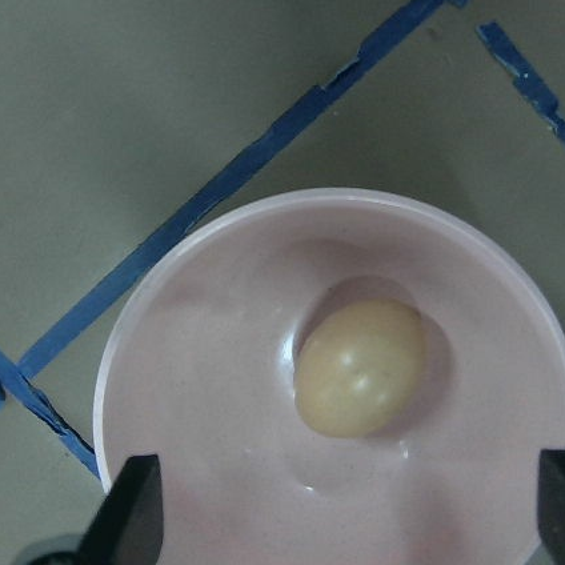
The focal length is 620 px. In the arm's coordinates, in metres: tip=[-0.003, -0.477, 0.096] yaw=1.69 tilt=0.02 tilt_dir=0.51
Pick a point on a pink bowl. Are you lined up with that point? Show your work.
Pink bowl: at (193, 391)
Spot straight below the gripper: (330, 386)
Gap right in the image ≈ -0.051 m
Gap up in the image ≈ -0.005 m
Image right, in the arm's axes = (cos(yaw), sin(yaw)) = (cos(1.69), sin(1.69)) = (-0.119, 0.993)
Image up, in the arm's axes = (-sin(yaw), cos(yaw)) = (-0.993, -0.119)
Move = gap right · image right + gap up · image up = -0.051 · (-0.119, 0.993) + (-0.005) · (-0.993, -0.119) = (0.011, -0.050) m
Goal = tip + move = (-0.003, -0.477) + (0.011, -0.050) = (0.008, -0.527) m
Distance to move = √(0.011² + (-0.050)²) = 0.051 m
Lined up (within 0.02 m)? 0.051 ≥ 0.02, so no
